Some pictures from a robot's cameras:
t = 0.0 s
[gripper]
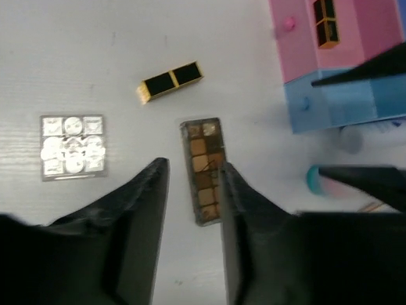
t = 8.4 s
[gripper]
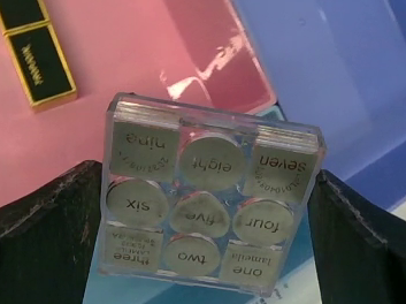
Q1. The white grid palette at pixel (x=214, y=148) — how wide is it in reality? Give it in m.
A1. About 0.063 metres

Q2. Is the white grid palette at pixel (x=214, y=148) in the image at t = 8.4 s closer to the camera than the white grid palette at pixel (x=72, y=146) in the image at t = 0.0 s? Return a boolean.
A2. True

